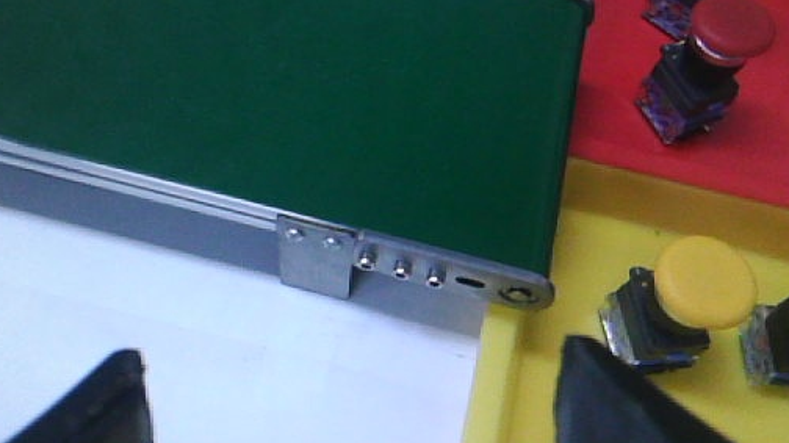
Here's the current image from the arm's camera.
<question>Hand placement for shoving the yellow button at 706,288 toward the gripper: left or right side of it, from the camera's view?</question>
<answer>Right.</answer>
<question>Which side of the yellow button at 706,288 is its near side to the gripper, left or right, as the camera sees it?</question>
<answer>Left.</answer>
